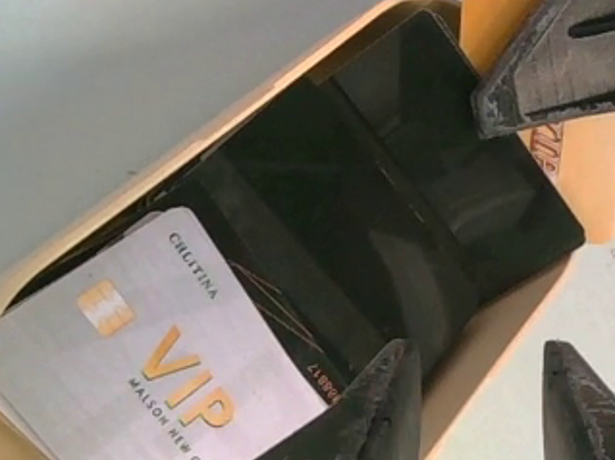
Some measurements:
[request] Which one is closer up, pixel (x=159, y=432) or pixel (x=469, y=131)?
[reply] pixel (x=159, y=432)
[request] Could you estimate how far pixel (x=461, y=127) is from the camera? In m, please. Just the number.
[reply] 0.241
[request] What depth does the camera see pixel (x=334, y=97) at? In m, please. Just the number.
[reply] 0.235
